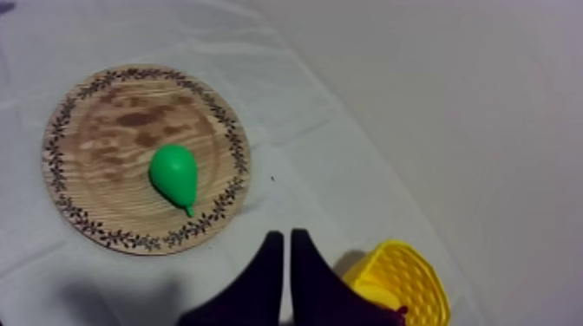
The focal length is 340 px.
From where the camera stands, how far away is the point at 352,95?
64.9 cm

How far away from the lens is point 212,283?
15.51 inches

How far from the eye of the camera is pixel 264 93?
0.58m

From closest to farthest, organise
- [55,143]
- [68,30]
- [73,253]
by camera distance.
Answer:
[73,253] → [55,143] → [68,30]

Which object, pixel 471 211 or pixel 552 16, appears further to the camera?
pixel 471 211

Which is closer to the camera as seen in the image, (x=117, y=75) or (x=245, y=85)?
(x=117, y=75)

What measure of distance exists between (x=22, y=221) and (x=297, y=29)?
60.2cm

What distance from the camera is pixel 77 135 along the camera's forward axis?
382 mm

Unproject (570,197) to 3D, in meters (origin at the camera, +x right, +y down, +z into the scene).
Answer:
(0.462, 0.057, 0.441)

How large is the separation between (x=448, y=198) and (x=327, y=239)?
26.2cm

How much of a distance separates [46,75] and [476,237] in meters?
0.80

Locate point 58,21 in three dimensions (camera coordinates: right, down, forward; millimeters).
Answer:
(-421, -249, 436)

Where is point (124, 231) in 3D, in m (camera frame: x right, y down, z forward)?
(-0.212, 0.080, 0.359)

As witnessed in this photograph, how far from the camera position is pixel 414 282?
0.46 m

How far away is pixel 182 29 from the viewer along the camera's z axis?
0.56 metres

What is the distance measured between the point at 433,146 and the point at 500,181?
141mm

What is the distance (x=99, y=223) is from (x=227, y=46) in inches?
15.55

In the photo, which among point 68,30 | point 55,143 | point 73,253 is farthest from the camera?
point 68,30

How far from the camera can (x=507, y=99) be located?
471 millimetres

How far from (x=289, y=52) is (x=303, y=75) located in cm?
6.3

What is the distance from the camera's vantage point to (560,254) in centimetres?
47.5

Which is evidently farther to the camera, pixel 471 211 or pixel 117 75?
pixel 471 211

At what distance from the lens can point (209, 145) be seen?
0.48m
